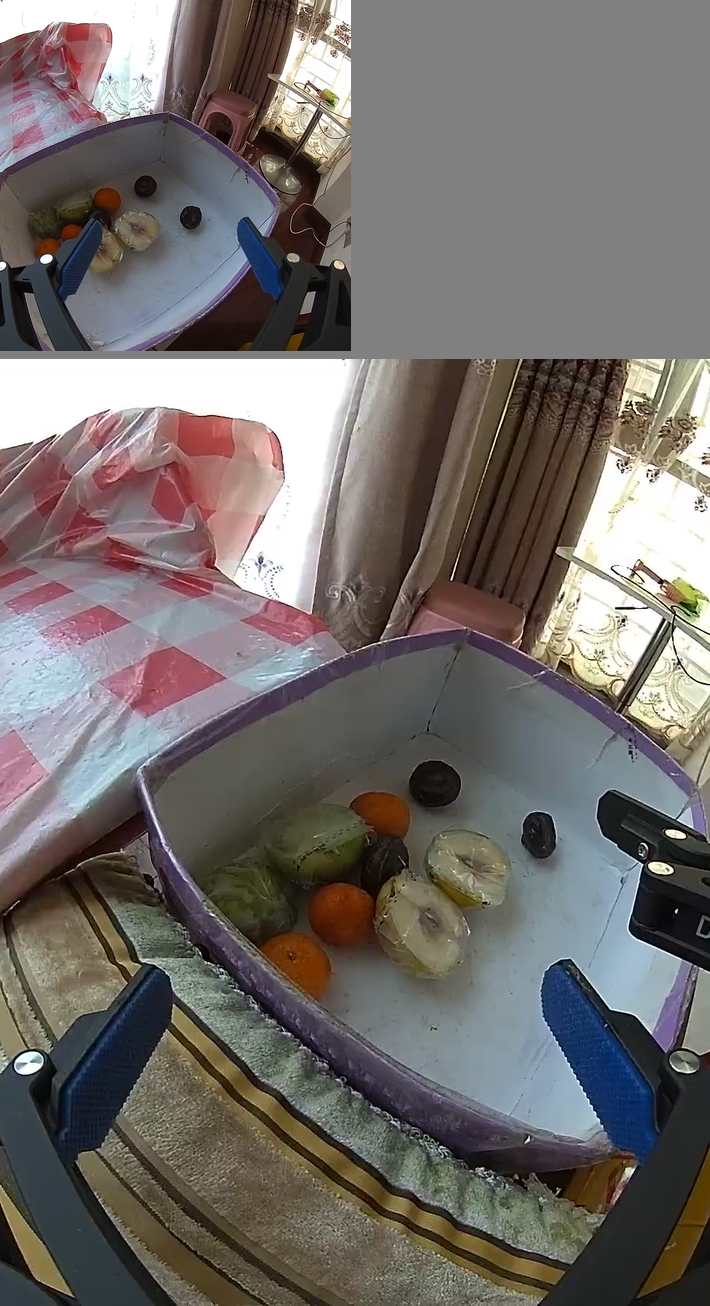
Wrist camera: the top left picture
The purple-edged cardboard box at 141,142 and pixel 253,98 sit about 1.271 m from each other.
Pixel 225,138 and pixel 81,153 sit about 1.365 m from each other.
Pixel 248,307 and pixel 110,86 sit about 1.424 m from each other.
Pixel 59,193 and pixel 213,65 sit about 0.949 m from each other.
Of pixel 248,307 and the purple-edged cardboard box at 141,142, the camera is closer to the purple-edged cardboard box at 141,142.
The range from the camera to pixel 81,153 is 0.255 m.
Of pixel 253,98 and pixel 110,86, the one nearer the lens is pixel 110,86.
